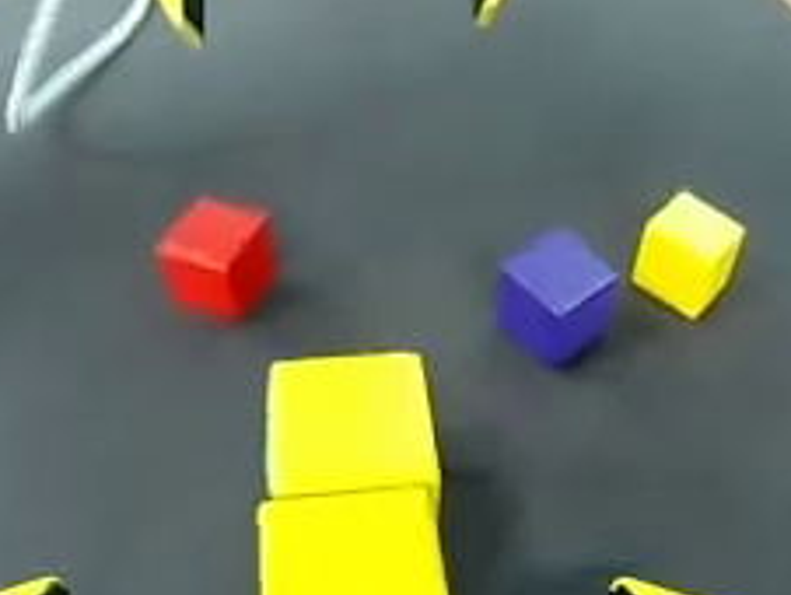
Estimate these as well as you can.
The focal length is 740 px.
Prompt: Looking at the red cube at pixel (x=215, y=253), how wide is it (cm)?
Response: ~4.3 cm

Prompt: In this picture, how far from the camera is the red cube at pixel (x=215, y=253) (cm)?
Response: ~26.0 cm

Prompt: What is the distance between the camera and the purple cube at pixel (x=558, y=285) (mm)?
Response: ~242 mm

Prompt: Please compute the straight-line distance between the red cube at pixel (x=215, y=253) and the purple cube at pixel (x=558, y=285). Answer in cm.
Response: ~12.0 cm

